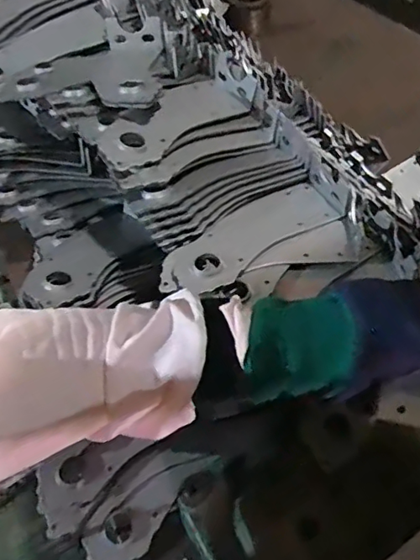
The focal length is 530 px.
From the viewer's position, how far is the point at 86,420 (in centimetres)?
34.3

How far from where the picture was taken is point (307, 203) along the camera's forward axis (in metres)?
0.499

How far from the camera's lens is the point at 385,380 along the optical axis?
31.6 centimetres

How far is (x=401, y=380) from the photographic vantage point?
31.4 cm

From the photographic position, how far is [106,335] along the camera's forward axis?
32.4cm

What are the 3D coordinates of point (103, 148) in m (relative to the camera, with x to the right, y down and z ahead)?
(-0.090, -0.113, 0.457)

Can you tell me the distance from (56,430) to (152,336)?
0.088 meters

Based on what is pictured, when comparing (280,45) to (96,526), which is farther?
(280,45)

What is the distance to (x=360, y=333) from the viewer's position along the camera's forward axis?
302 mm

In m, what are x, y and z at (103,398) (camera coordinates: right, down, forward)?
(-0.061, 0.069, 0.328)

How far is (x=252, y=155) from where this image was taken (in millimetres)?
518

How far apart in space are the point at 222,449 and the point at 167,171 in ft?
0.788

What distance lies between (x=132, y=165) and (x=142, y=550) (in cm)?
31.2

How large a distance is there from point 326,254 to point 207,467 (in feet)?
0.668

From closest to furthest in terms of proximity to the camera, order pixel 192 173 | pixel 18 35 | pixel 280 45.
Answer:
pixel 192 173 → pixel 18 35 → pixel 280 45

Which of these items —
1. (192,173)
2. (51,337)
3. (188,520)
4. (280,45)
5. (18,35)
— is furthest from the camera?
(280,45)

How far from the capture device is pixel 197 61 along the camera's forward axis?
1.868ft

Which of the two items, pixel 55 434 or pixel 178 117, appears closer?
pixel 55 434

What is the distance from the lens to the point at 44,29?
623mm

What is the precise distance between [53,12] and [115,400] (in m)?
0.515

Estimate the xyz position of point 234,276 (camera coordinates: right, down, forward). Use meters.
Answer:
(0.022, -0.004, 0.446)

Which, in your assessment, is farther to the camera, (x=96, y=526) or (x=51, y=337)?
(x=96, y=526)

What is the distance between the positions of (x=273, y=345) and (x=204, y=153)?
0.816 feet
